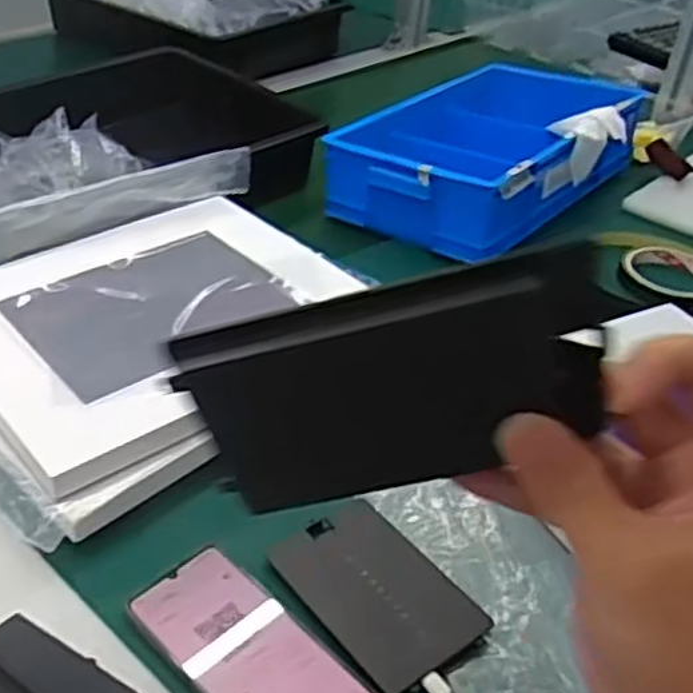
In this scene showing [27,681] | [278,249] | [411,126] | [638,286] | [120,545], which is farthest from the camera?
[411,126]

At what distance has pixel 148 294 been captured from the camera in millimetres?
672

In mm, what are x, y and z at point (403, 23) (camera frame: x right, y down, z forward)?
(79, -481, 1287)

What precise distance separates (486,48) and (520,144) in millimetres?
510

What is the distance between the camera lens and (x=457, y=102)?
3.377 feet

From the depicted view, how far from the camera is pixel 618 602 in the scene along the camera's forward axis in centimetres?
24.6

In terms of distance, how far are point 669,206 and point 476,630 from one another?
0.63 m

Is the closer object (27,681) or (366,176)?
(27,681)

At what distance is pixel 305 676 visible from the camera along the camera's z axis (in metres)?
0.47

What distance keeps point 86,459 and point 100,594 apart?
0.263ft

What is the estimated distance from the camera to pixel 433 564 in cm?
53.8

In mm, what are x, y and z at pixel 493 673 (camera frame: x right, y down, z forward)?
(79, 181, 484)

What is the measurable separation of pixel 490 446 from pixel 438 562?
12.05 inches

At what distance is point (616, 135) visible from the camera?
2.912ft

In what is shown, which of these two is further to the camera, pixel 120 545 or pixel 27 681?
pixel 120 545

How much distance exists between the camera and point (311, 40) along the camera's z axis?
1238mm

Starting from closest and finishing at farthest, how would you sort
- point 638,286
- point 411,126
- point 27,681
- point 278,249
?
point 27,681 < point 278,249 < point 638,286 < point 411,126

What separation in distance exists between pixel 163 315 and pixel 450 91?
560 millimetres

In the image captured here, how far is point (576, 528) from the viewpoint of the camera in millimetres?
255

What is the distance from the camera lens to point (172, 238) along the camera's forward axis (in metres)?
0.73

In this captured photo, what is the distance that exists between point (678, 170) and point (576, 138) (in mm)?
170

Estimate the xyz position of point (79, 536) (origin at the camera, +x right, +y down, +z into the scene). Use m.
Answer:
(-0.166, 0.117, 0.507)

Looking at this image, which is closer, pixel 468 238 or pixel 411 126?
pixel 468 238
